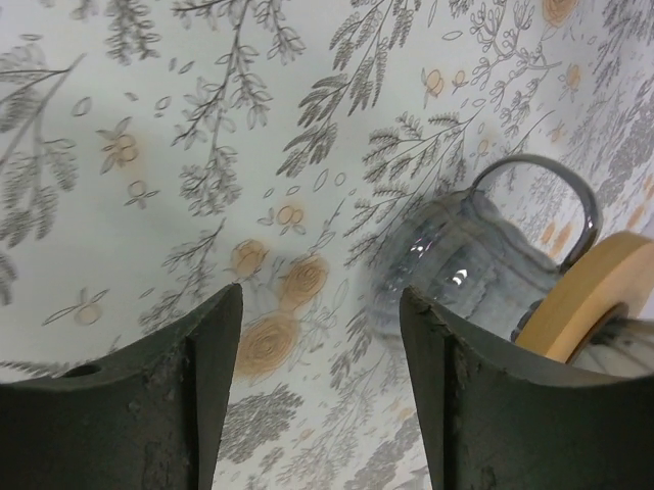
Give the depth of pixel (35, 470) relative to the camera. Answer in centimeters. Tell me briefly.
Pixel (35, 470) appears at a camera distance of 5 centimeters.
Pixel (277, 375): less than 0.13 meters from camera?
No.
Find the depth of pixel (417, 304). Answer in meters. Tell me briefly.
From the viewpoint of this photo, pixel (417, 304) is 0.13 meters away.
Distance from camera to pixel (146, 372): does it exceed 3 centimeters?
Yes.
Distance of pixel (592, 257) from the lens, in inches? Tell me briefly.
Pixel (592, 257) is at a depth of 6 inches.
